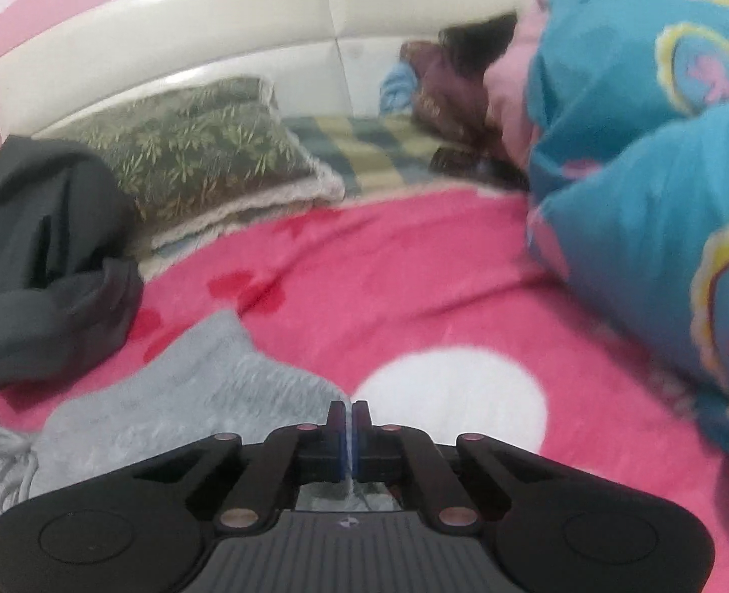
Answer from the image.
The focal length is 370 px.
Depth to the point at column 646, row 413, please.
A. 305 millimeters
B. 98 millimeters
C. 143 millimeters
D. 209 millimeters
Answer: C
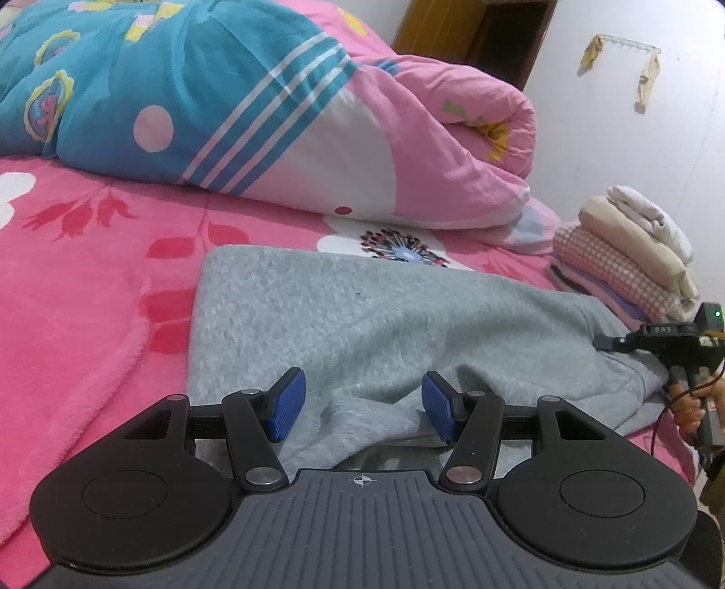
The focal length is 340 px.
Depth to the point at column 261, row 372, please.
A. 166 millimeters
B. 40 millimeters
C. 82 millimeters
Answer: A
